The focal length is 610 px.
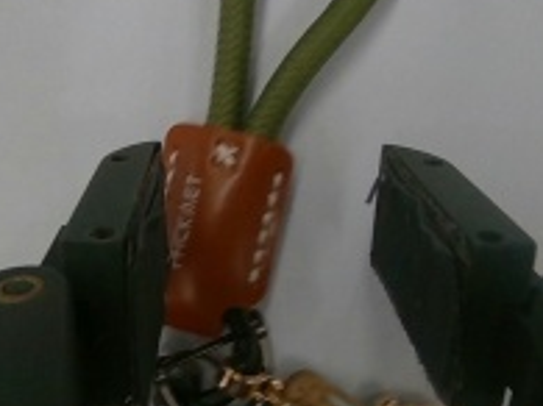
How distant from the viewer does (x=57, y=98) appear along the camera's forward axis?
0.125 meters

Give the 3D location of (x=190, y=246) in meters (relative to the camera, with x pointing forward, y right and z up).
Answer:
(0.113, -0.015, -0.008)

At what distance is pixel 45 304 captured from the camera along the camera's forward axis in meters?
0.069

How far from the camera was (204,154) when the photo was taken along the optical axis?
0.113m

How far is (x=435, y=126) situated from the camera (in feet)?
0.421

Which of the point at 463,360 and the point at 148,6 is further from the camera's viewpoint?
the point at 148,6

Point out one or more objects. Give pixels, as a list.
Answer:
- metal ring (201, 382)

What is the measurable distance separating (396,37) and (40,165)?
0.261 feet

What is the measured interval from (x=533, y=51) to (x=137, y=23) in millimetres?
83

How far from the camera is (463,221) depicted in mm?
81

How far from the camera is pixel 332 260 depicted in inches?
5.04

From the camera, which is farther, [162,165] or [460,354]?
[162,165]

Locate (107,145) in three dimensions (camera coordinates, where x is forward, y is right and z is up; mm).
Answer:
(126, -35, 12)

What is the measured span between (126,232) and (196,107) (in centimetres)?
5.6

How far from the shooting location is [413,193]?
9.3cm

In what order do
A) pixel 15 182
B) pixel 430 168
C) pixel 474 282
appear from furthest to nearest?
pixel 15 182 > pixel 430 168 > pixel 474 282

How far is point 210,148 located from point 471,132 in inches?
2.18

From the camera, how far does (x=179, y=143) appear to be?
11.4 centimetres
